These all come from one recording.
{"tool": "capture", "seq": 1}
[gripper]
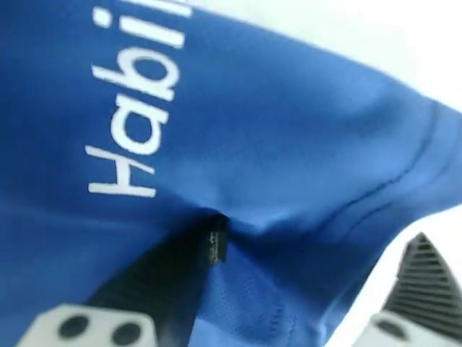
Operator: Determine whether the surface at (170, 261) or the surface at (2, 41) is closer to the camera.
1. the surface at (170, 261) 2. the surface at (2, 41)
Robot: 2
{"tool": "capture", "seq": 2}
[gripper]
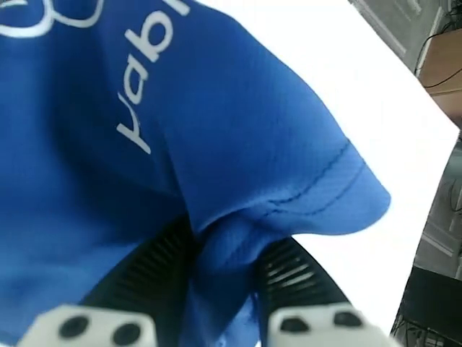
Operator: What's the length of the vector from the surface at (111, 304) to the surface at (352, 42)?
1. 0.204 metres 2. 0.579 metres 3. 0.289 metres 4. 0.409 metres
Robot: 3
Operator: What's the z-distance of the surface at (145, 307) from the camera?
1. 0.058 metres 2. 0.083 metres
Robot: 2
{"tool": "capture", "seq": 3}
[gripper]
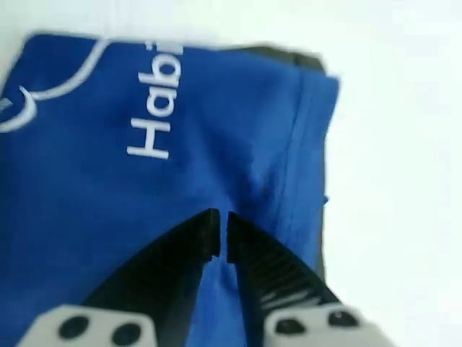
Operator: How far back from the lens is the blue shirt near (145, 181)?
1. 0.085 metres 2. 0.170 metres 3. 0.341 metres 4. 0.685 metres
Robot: 2
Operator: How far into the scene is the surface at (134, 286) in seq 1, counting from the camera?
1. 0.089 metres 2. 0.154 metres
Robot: 1
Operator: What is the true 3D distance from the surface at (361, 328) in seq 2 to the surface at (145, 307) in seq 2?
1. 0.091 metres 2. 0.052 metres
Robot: 2
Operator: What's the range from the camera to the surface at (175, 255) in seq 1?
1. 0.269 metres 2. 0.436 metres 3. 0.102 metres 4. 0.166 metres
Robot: 3
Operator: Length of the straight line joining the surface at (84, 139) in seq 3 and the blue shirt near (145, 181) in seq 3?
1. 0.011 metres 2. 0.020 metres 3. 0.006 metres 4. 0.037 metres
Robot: 4
